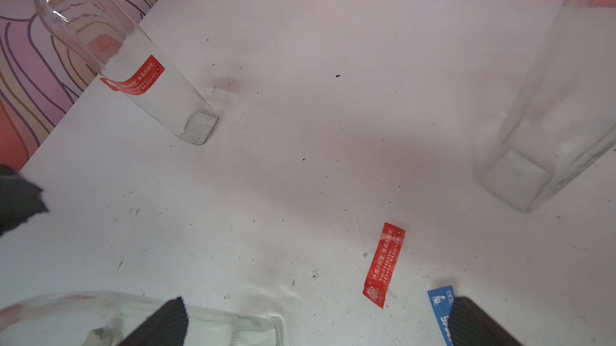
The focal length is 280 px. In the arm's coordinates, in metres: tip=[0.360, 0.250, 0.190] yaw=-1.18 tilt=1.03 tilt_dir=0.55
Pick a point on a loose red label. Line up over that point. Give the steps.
Loose red label: pixel (385, 264)
Spot straight below the gripper: (370, 329)
Offset right in the picture ~ 0.018 m
Offset up in the picture ~ 0.050 m
Picture right, in the arm's axes = (cos(yaw), sin(yaw)) = (cos(-1.18), sin(-1.18)) = (0.381, -0.925)
Picture up, in the arm's axes = (-sin(yaw), cos(yaw)) = (0.925, 0.381)
Move = offset right * picture right + offset up * picture up = 0.018 * (0.381, -0.925) + 0.050 * (0.925, 0.381) = (0.053, 0.002) m
Target = tip + move = (0.360, 0.250) + (0.053, 0.002) = (0.413, 0.252) m
Distance to move = sqrt(0.053**2 + 0.002**2) = 0.053 m
Lined up before the move (within 0.02 m)? 0.053 >= 0.02, so no
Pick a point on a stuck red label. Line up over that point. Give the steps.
Stuck red label: pixel (135, 77)
Spot straight below the gripper: (370, 329)
Offset right in the picture ~ -0.220 m
Offset up in the picture ~ 0.214 m
Picture right, in the arm's axes = (cos(yaw), sin(yaw)) = (cos(-1.18), sin(-1.18)) = (0.381, -0.925)
Picture up, in the arm's axes = (-sin(yaw), cos(yaw)) = (0.925, 0.381)
Move = offset right * picture right + offset up * picture up = -0.220 * (0.381, -0.925) + 0.214 * (0.925, 0.381) = (0.114, 0.285) m
Target = tip + move = (0.360, 0.250) + (0.114, 0.285) = (0.474, 0.535) m
Distance to move = sqrt(0.114**2 + 0.285**2) = 0.307 m
Lined up before the move (within 0.02 m)? 0.307 >= 0.02, so no
